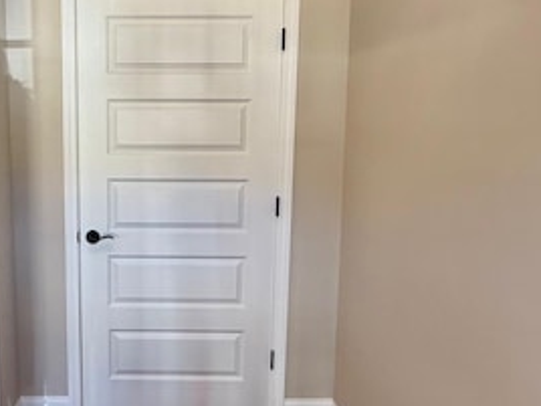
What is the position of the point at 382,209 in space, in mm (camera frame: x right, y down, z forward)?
(411, 19, 2255)

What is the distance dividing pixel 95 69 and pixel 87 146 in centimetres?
36

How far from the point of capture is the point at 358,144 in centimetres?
245

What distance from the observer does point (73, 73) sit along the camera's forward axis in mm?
2273

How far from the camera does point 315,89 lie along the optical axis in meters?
2.54

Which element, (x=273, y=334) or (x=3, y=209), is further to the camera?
(x=273, y=334)

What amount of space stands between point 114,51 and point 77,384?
1.64 meters

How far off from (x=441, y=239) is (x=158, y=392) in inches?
62.9

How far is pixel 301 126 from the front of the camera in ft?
8.38

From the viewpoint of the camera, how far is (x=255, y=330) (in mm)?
2695

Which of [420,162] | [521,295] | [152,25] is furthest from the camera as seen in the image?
[152,25]

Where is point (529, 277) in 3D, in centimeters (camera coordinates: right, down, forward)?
(60, 18, 146)

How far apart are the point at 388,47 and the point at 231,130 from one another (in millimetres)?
753

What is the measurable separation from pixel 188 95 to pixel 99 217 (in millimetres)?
713

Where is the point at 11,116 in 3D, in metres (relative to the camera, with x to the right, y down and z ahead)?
(-1.20, -0.40, 2.25)

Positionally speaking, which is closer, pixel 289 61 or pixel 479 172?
pixel 479 172

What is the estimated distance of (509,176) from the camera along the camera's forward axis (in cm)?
152

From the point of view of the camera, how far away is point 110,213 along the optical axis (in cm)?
244

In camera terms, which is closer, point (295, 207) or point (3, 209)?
point (3, 209)

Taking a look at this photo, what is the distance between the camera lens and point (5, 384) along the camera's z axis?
2.23m

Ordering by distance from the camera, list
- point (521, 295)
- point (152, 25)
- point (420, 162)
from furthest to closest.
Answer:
point (152, 25) → point (420, 162) → point (521, 295)

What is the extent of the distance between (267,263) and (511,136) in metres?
1.38

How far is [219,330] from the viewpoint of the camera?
105 inches
